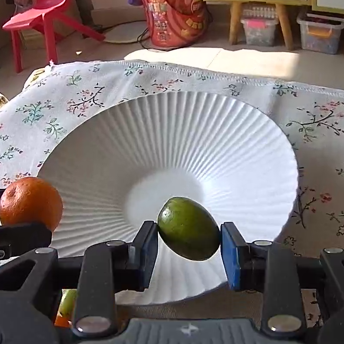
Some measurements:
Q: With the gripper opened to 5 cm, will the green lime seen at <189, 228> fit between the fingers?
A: yep
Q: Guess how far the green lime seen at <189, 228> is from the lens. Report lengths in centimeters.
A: 13.3 cm
